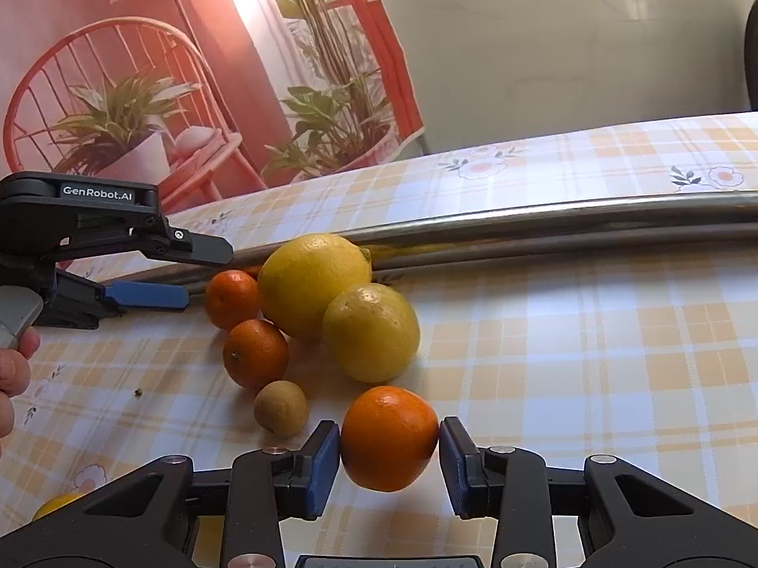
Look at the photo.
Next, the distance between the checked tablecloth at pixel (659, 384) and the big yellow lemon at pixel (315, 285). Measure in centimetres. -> 17.2 cm
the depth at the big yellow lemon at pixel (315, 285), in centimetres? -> 23.5 cm
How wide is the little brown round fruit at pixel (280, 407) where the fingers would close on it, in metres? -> 0.028 m
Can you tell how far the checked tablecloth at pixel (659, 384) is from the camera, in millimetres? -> 174 mm
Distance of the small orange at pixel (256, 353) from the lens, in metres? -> 0.234 m
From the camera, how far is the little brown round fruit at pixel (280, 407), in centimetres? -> 21.3 cm
